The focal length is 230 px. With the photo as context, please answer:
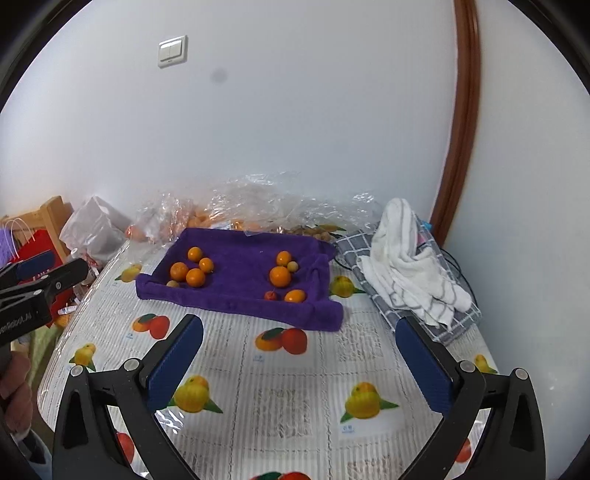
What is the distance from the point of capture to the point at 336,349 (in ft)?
1.107

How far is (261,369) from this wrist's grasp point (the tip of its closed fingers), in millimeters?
230

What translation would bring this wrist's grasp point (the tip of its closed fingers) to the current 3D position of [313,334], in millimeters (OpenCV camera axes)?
(21, 102, 230)

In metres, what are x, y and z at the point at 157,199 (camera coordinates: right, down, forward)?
(-0.387, -0.141, 0.521)

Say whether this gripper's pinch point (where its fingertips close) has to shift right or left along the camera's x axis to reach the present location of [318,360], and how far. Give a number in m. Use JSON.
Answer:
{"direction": "right", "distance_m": 0.027}

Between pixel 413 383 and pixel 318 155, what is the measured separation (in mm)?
542

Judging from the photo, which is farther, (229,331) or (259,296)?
(259,296)

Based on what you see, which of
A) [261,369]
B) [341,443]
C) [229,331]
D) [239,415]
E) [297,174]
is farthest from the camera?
[297,174]

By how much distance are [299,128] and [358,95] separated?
0.575 feet

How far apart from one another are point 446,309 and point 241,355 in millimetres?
366

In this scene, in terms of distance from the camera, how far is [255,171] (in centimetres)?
57.1

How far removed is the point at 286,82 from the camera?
438 mm

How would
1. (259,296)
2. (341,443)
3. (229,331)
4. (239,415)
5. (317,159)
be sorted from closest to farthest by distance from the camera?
(341,443) → (239,415) → (229,331) → (259,296) → (317,159)

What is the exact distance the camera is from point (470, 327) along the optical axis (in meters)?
0.356

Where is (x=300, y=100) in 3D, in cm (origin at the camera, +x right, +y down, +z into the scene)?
(0.2, -36.4, 46.6)

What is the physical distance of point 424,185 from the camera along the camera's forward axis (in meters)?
0.590

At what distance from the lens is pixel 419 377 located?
7.9 cm

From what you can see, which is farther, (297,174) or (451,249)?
(451,249)

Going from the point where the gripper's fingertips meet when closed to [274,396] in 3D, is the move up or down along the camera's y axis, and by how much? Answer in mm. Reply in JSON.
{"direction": "down", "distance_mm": 165}

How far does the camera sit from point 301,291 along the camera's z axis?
0.402 meters

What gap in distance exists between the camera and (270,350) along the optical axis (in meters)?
0.332

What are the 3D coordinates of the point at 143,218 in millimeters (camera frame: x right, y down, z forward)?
(-423, -90, 509)

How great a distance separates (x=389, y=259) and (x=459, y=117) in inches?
18.52

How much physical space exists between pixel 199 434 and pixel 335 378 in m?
0.214

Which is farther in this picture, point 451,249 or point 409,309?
point 451,249

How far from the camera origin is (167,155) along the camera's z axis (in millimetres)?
527

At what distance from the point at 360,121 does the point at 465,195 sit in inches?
14.45
